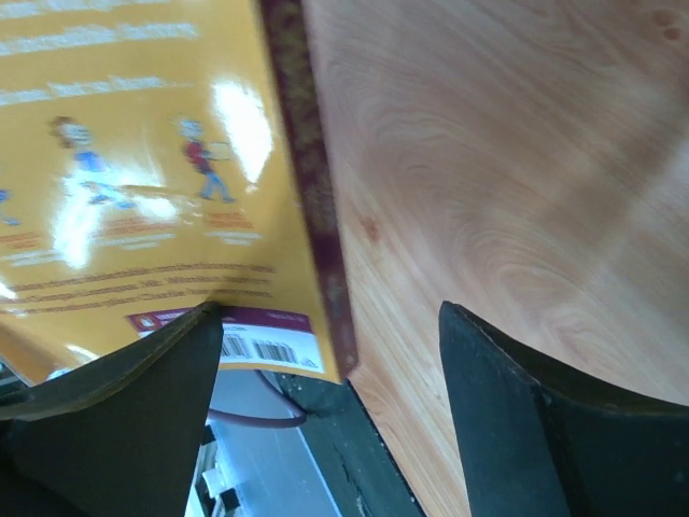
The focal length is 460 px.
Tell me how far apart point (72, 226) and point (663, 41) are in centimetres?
17.1

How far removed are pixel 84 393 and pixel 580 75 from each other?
0.536 feet

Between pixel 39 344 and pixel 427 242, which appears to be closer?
pixel 39 344

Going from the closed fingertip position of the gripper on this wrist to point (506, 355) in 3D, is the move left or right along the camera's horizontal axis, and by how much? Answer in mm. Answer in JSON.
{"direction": "right", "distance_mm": 44}

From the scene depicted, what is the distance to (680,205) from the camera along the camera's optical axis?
13.6 cm

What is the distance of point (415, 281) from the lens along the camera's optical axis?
0.246 m

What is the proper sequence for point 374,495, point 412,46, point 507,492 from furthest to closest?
point 374,495
point 412,46
point 507,492

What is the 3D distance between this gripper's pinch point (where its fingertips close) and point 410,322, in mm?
120

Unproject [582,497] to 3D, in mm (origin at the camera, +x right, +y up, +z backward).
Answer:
(34, -34, -66)

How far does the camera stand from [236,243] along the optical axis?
0.124 meters

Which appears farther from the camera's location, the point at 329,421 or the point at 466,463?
the point at 329,421

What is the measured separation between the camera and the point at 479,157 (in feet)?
0.631

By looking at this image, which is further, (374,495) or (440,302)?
(374,495)

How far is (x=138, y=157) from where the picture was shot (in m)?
0.110

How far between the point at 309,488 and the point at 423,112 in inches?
14.53

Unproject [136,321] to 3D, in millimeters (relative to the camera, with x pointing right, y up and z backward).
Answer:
(-67, -20, -145)

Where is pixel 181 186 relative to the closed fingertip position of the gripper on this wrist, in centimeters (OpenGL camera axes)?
(-3.0, 3.5, 3.5)

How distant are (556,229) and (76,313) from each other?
0.167 meters

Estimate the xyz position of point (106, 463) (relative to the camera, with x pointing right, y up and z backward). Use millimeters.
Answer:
(-39, -33, -73)

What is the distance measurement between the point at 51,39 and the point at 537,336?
7.32 inches

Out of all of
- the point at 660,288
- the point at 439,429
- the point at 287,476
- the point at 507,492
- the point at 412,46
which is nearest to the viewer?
the point at 507,492

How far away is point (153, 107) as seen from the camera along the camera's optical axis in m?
0.102

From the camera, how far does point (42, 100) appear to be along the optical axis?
10.2 centimetres

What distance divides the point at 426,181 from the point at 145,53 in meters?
0.151

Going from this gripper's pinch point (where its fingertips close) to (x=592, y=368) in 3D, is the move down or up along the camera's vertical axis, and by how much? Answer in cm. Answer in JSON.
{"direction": "down", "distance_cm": 2.3}

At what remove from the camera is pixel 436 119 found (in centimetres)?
20.7

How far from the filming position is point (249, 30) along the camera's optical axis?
91 mm
